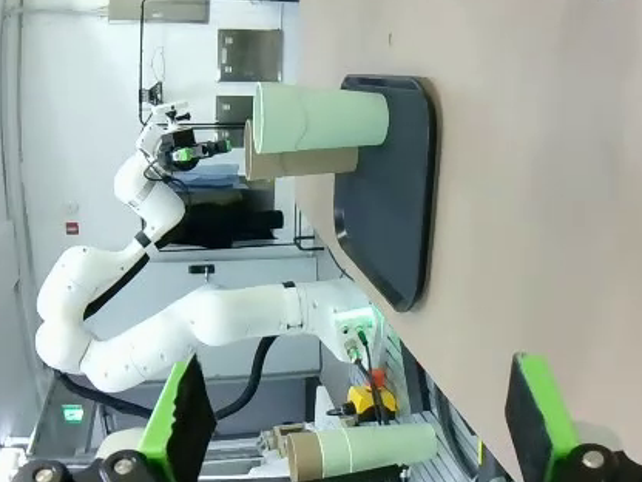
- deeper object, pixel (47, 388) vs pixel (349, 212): pixel (47, 388)
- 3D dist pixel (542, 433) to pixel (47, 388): 5.12 m
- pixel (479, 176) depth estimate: 0.47 m
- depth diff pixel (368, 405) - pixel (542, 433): 0.98 m
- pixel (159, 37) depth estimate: 3.98 m
